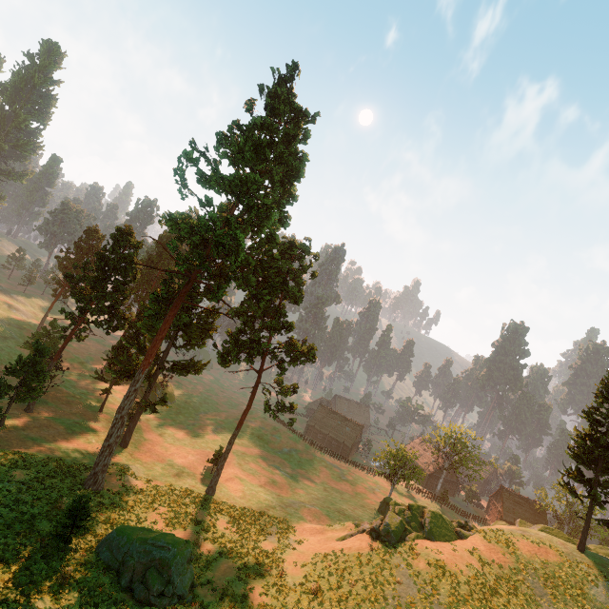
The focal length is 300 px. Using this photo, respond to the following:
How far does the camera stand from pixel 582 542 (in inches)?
1038

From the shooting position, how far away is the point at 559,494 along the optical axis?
6078cm

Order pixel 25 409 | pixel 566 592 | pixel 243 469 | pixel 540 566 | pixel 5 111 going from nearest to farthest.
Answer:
1. pixel 566 592
2. pixel 540 566
3. pixel 25 409
4. pixel 243 469
5. pixel 5 111

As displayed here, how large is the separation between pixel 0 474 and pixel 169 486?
45.1 feet

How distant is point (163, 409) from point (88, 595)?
141 ft

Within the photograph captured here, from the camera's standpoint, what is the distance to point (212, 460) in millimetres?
38719

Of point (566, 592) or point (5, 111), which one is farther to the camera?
point (5, 111)

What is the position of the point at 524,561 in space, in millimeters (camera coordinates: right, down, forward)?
(17815, 20816, 24625)

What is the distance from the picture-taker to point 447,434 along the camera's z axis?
61.6 m

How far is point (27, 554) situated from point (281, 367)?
19.8 meters

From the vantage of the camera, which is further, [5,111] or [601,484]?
[5,111]

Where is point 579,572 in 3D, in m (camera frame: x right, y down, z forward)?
(21.56, 20.96, 23.83)

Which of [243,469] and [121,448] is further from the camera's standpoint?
[243,469]

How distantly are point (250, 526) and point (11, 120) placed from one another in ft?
366

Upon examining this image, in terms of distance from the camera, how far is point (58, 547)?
59.1 feet

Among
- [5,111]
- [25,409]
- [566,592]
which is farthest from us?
[5,111]

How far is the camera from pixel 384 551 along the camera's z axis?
2306 cm

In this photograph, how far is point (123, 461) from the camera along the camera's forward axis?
34.3 m

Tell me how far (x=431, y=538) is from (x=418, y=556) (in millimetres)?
3845

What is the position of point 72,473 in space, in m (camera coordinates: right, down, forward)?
(-20.99, 15.30, 27.58)

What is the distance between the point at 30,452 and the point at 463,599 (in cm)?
3707

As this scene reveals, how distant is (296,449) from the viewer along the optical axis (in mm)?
59844

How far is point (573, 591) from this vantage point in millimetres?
22562
